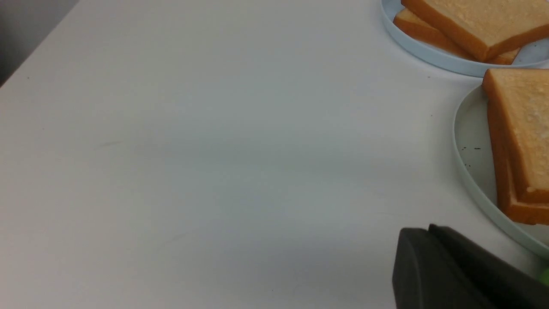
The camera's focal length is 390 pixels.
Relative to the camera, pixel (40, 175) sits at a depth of 263 mm.
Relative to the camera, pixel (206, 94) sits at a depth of 323 mm.
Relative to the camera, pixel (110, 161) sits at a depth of 274 mm.
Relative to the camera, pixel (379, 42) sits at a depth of 382 mm.
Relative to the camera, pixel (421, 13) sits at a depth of 374 mm.
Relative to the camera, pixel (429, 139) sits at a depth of 300 mm.
